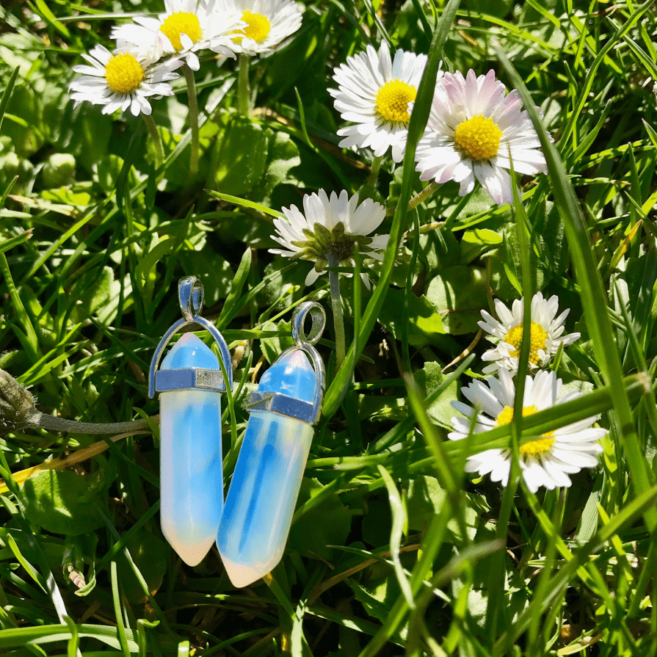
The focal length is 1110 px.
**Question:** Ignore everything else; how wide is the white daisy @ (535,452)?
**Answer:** 0.022 meters

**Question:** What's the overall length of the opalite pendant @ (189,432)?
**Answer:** 0.039 meters

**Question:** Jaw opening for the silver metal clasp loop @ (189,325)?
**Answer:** 0.010 meters

